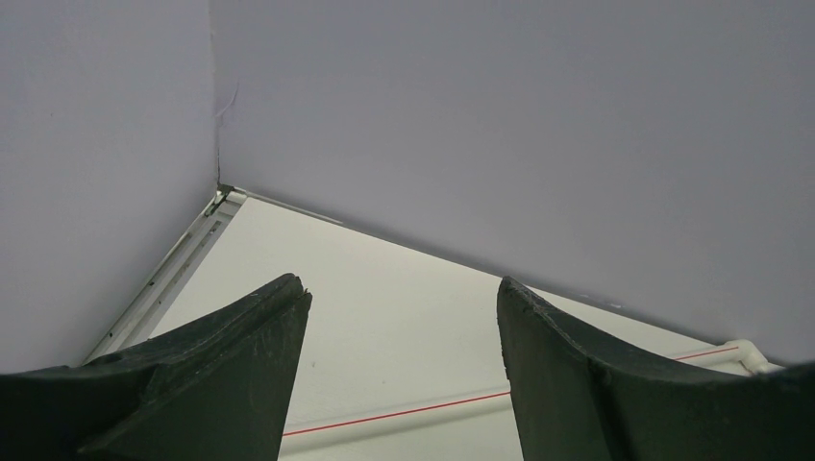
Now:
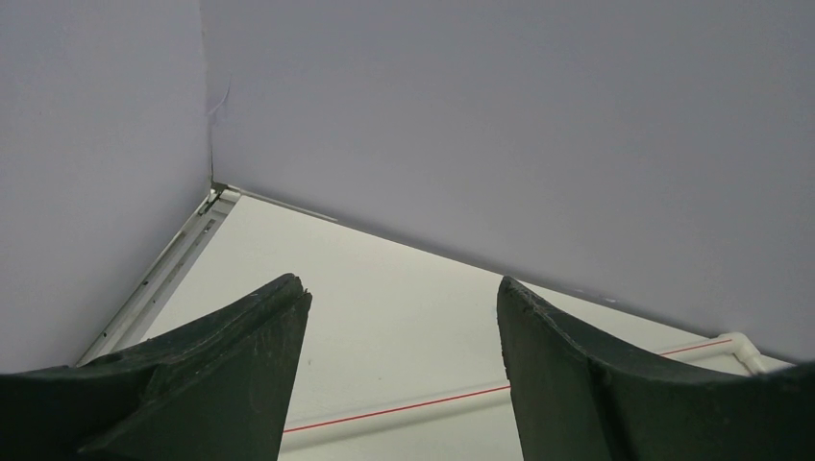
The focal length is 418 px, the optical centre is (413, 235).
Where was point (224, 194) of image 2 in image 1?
[230, 196]
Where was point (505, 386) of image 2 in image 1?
[507, 391]
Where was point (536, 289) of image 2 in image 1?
[538, 291]
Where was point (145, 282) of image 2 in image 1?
[151, 283]
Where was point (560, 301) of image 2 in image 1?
[563, 303]
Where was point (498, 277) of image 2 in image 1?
[499, 279]
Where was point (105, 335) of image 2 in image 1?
[111, 335]
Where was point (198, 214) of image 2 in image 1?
[204, 216]
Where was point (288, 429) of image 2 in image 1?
[291, 432]
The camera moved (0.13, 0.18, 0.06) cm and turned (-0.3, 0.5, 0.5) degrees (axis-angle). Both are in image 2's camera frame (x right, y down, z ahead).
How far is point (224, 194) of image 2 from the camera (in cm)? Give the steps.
Same point in image 1: (230, 196)
Lens distortion: small
Corrected for the turn = (230, 196) rotated by (0.3, -0.5, -0.5) degrees = (225, 195)
Parallax in x = 225 - 224 = 1 px, too small to triangulate
Depth by eye ~ 66.2 cm
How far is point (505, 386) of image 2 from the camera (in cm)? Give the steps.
Same point in image 1: (507, 391)
Lens distortion: small
Corrected for the turn = (507, 391) rotated by (0.3, -0.5, -0.5) degrees = (504, 387)
Parallax in x = 504 - 505 = -1 px, too small to triangulate
Depth by eye ~ 54.2 cm
